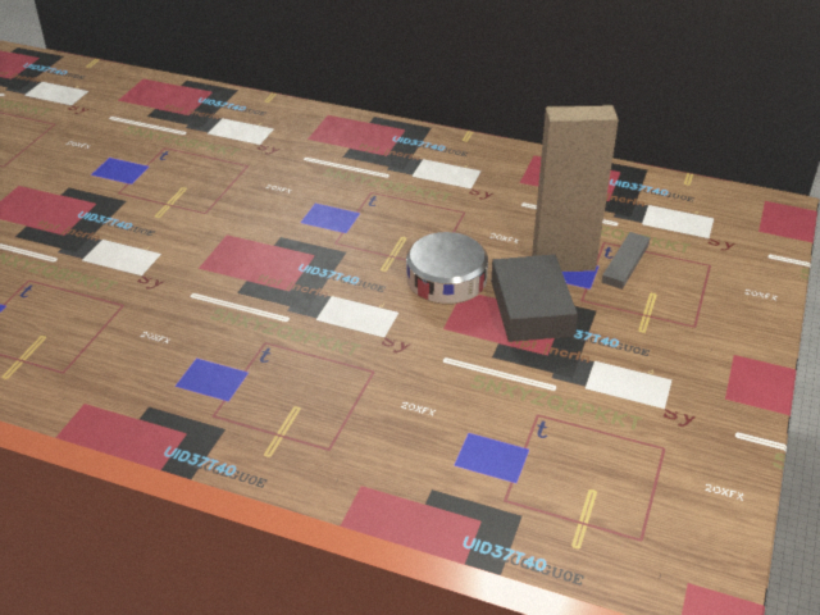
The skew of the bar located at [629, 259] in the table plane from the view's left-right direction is 62 deg.
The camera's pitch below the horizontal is 41 deg.
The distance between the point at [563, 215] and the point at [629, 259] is 10.1cm.
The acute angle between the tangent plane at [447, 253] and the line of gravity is 90 deg.
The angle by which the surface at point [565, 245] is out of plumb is 0 deg.
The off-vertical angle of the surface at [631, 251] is 89 deg.
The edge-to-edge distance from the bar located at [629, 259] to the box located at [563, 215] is 1.2cm.
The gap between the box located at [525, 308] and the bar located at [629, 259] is 4.8cm.
